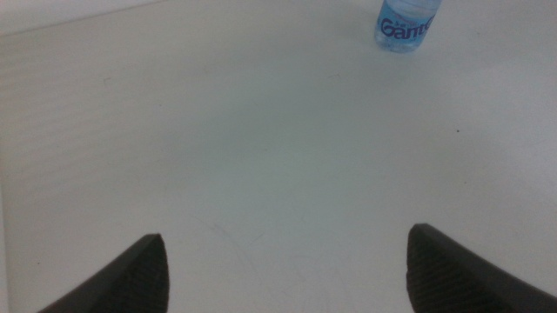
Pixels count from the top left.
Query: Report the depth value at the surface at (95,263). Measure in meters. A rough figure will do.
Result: Its depth is about 0.36 meters.
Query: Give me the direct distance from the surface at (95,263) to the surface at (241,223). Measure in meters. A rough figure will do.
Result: roughly 0.14 meters
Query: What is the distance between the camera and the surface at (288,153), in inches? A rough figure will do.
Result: The camera is 18 inches from the surface at (288,153).
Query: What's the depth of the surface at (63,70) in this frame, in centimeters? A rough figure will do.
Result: Close to 51 centimeters.
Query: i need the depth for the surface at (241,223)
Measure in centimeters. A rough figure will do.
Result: Its depth is about 39 centimeters.
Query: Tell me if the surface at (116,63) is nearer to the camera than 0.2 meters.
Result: no
